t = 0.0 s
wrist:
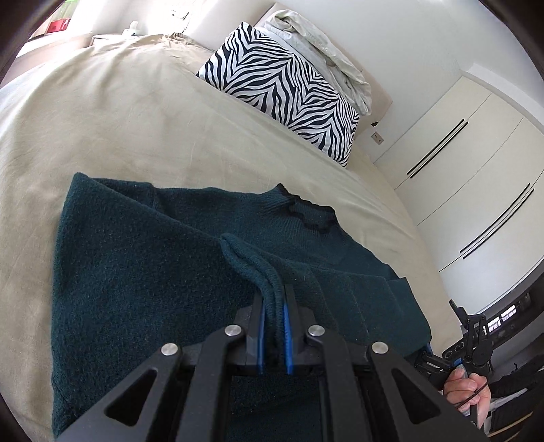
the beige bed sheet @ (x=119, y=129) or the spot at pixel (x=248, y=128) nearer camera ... beige bed sheet @ (x=119, y=129)
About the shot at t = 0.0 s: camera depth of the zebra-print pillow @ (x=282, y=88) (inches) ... 19.8
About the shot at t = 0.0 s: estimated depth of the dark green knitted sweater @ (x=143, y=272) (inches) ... 4.2
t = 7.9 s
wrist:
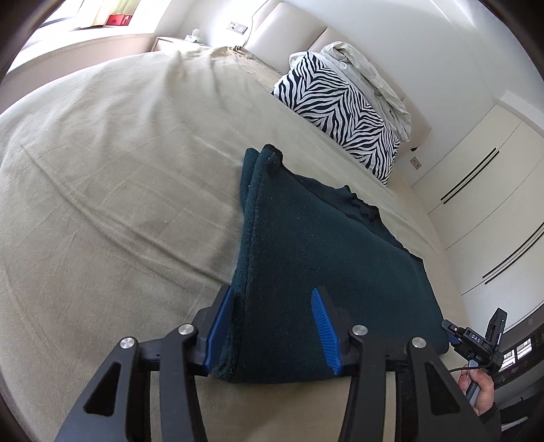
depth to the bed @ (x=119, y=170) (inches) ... 5.1
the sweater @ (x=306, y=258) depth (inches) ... 7.3
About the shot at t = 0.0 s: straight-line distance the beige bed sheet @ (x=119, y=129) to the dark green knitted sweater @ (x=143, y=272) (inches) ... 6.8
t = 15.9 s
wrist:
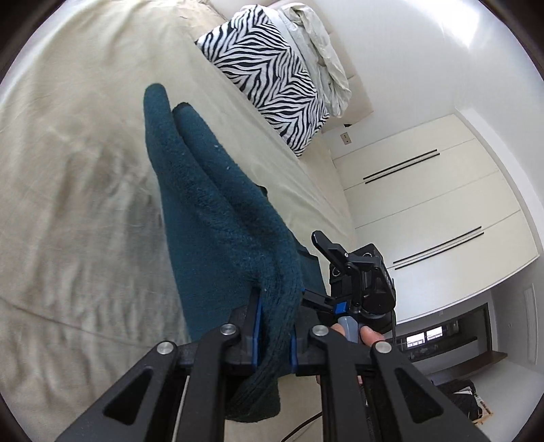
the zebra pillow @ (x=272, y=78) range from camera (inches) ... 21.1
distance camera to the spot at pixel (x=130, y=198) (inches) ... 6.3
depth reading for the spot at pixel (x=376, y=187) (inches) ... 74.2
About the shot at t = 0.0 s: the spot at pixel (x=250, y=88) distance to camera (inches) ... 19.0
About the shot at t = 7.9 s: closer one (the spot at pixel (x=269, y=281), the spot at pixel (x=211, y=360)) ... spot at pixel (x=211, y=360)
